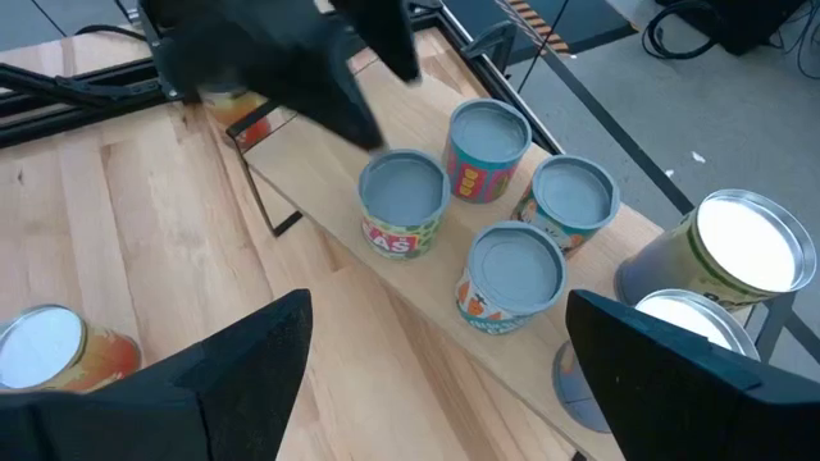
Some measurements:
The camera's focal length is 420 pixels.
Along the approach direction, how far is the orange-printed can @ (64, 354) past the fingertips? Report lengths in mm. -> 175mm
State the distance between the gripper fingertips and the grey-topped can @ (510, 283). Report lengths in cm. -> 17.1cm
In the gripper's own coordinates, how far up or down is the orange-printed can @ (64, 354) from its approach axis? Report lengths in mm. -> 148mm down
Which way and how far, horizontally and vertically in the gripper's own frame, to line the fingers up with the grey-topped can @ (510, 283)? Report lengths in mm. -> 56mm right and 70mm down
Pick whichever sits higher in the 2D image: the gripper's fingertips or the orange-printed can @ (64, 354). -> The gripper's fingertips
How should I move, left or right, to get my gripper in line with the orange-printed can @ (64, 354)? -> Left
